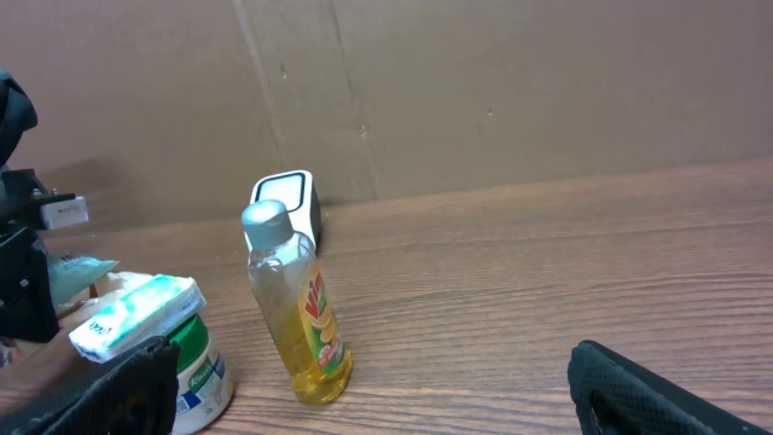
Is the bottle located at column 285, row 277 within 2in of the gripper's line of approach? No
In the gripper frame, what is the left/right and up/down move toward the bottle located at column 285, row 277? Left by 2.6in; down by 3.0in
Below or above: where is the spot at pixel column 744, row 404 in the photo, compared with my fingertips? Below
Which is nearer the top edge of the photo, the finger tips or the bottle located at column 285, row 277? The bottle located at column 285, row 277
